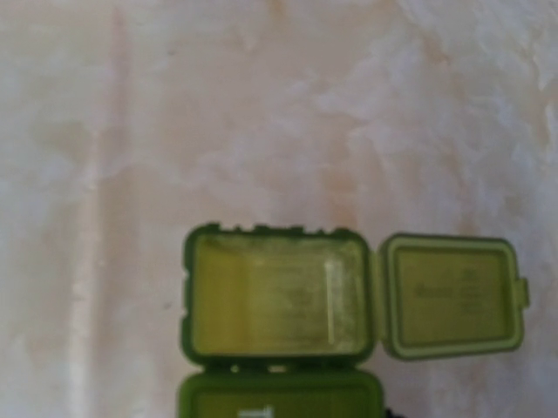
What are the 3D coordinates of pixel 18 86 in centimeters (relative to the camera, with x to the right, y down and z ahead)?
(-9.0, -4.3, 14.1)

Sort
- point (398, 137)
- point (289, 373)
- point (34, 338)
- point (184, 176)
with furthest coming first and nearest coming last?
1. point (398, 137)
2. point (184, 176)
3. point (34, 338)
4. point (289, 373)

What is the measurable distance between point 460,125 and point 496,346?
0.353 feet

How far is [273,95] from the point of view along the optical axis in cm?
16.2

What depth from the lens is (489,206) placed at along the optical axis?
0.171 metres

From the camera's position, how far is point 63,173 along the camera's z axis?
0.138 metres

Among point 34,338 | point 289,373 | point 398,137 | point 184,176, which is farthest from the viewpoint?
point 398,137

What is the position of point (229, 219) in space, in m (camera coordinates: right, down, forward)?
(-0.015, 0.003, 0.146)

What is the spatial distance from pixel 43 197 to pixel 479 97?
0.180 metres

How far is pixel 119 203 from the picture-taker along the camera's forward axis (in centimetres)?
14.0

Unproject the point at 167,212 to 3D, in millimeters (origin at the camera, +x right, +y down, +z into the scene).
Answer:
(-35, 1, 142)

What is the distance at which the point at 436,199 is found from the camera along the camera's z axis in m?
0.166

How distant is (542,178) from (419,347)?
0.435 feet

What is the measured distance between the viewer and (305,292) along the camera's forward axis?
0.296ft

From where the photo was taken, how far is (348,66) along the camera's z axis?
172mm

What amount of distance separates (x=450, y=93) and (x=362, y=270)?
12.2 centimetres

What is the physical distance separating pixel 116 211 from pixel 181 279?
3.1cm

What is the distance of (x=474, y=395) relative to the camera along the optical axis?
0.150 metres

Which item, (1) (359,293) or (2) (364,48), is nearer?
(1) (359,293)

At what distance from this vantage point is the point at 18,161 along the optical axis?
0.443 feet

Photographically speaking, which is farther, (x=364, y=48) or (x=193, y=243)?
(x=364, y=48)
